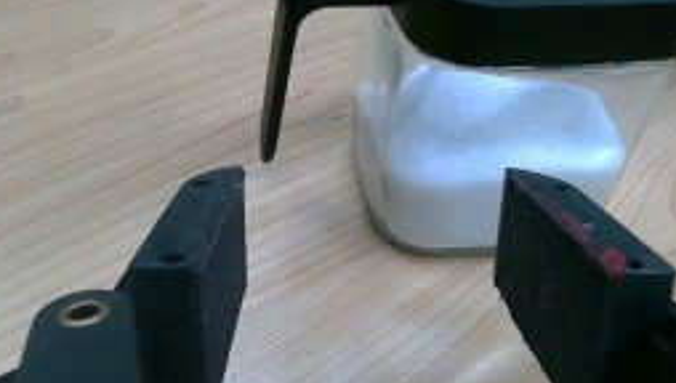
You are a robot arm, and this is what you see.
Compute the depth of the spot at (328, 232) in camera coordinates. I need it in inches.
7.1 in
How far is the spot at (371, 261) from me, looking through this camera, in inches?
6.8 in
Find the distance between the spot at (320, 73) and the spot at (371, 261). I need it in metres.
0.105 m
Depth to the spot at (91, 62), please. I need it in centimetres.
24.3 cm
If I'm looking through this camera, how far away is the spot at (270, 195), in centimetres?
19.1 cm
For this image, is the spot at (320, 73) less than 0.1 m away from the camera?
no
